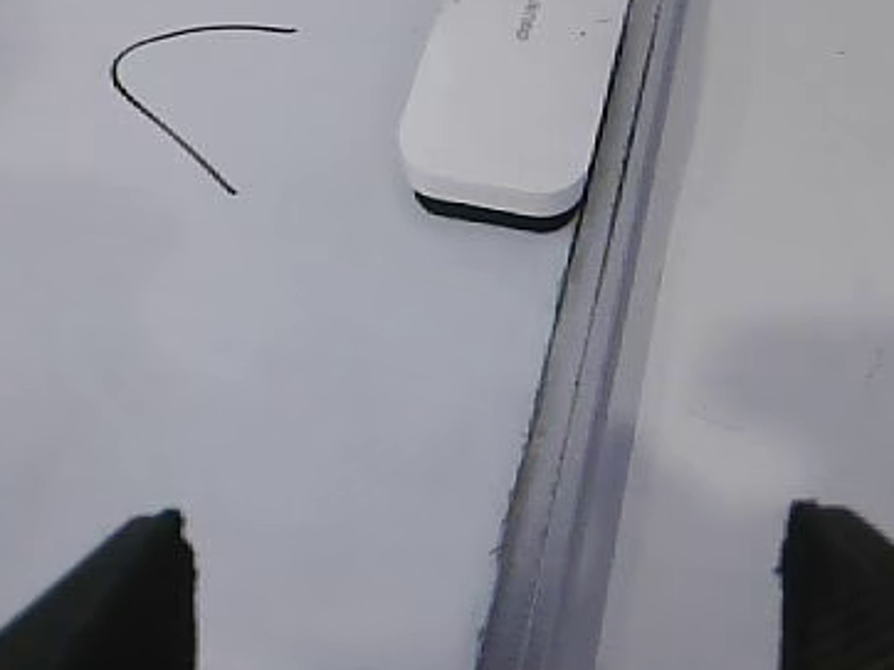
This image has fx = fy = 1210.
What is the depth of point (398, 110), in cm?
43.9
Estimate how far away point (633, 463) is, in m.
0.365
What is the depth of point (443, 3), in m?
0.458
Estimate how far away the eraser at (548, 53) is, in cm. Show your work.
Real size ≈ 6.9 cm
Endpoints: (433, 25), (611, 69)
Apparent size = sqrt((611 - 433)^2 + (69 - 25)^2) = 183 px
Depth = focal length * real size / apparent size = 1210 * 6.9 / 183 = 45.6 cm
